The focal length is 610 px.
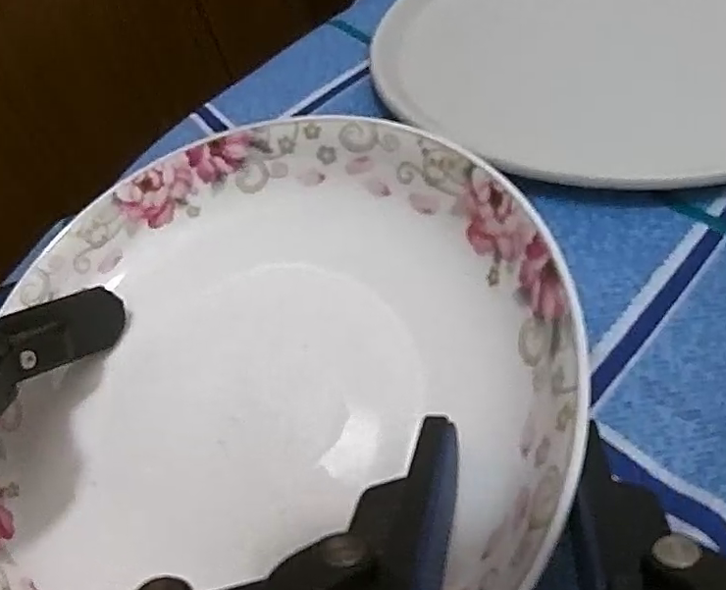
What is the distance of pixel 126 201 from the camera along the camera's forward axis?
0.610 feet

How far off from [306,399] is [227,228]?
0.07 m

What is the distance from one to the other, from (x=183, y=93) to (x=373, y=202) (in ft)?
1.49

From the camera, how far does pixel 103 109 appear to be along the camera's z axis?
1.650 ft

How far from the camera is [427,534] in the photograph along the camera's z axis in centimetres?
8.4

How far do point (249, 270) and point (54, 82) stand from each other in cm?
41.1

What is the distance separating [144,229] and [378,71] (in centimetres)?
10.8

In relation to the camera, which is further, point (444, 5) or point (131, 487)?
point (444, 5)

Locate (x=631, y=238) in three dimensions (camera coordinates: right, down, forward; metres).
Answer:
(0.075, -0.016, 0.157)

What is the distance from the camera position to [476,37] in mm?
240

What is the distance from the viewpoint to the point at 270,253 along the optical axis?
17.9cm

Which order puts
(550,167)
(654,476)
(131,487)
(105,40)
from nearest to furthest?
(654,476), (131,487), (550,167), (105,40)

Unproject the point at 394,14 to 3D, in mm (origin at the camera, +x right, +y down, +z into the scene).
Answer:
(10, -129, 256)

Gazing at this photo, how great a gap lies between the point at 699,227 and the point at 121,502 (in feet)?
0.59

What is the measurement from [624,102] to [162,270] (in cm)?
16.9

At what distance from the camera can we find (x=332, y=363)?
0.15 metres

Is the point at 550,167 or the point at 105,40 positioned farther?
the point at 105,40

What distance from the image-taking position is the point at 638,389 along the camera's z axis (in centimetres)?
13.0

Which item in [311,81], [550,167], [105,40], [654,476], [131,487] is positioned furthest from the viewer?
[105,40]

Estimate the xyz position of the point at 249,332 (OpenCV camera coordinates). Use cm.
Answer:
(-3.2, 1.0, 16.7)

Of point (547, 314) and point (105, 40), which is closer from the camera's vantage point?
point (547, 314)

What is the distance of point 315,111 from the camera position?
0.780 feet

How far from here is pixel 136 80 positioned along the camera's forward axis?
51.1 cm
